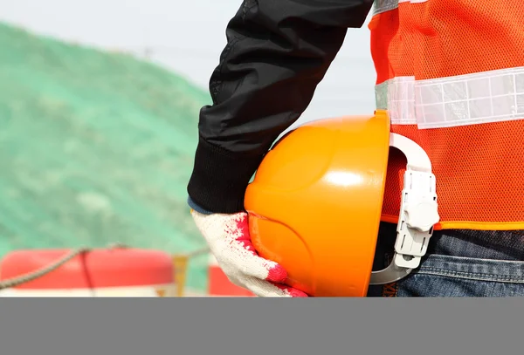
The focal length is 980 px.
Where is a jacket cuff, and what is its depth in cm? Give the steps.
Location: (220, 178)
Opposite edges: (210, 211), (229, 151)
Size in pixels = sqrt((229 - 210)^2 + (211 - 151)^2) = 63 px
Physical size: about 7.5 cm
Depth = focal length * physical size / size in pixels = 980 * 7.5 / 63 = 116.7 cm
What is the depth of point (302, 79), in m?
1.11
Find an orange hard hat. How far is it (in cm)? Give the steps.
Location: (339, 205)
Opposite edges: (257, 250), (426, 154)
Size in pixels = sqrt((426 - 257)^2 + (250 - 154)^2) = 194 px
Physical size: about 21.9 cm
Depth = focal length * physical size / size in pixels = 980 * 21.9 / 194 = 110.6 cm
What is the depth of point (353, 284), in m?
1.10
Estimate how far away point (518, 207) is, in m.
1.04
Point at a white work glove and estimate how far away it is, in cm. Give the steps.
Location: (242, 256)
Opposite edges: (194, 210), (284, 296)
Size in pixels = sqrt((284 - 194)^2 + (296 - 210)^2) = 124 px
Physical size: about 15.1 cm
Depth = focal length * physical size / size in pixels = 980 * 15.1 / 124 = 119.3 cm
